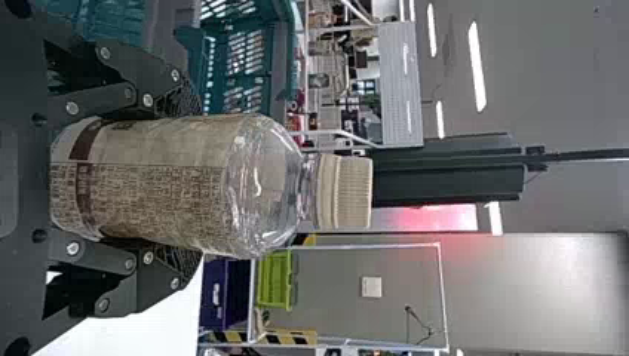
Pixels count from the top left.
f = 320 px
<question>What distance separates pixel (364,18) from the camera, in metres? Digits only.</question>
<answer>1.73</answer>
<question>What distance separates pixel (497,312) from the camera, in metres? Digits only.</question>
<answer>1.95</answer>
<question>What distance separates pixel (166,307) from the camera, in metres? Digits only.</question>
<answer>0.57</answer>
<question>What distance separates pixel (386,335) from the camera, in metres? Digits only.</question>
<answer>2.01</answer>
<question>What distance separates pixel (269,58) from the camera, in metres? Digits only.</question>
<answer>0.59</answer>
